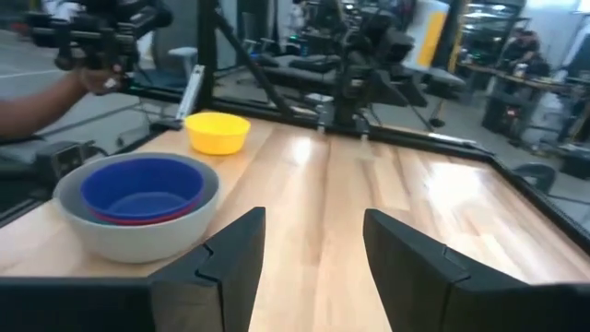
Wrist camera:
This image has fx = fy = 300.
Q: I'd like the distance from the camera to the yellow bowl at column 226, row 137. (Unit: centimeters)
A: 53.2 cm
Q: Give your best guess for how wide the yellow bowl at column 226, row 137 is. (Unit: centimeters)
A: 10.5 cm
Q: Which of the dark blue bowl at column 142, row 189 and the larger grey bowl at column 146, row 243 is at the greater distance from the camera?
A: The dark blue bowl
